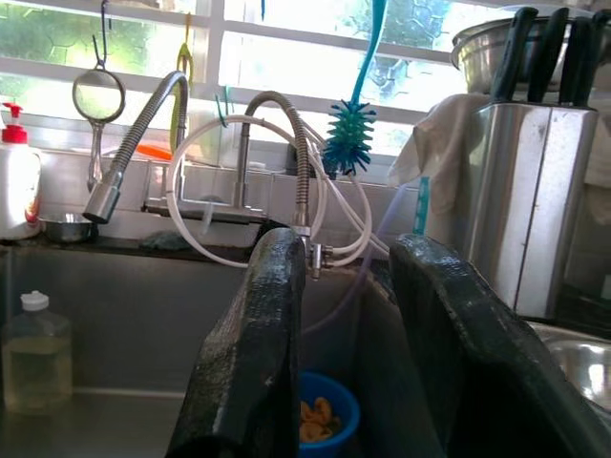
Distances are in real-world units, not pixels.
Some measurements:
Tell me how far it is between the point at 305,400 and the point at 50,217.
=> 474 mm
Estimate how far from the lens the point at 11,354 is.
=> 509 mm
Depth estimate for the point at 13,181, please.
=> 531 mm
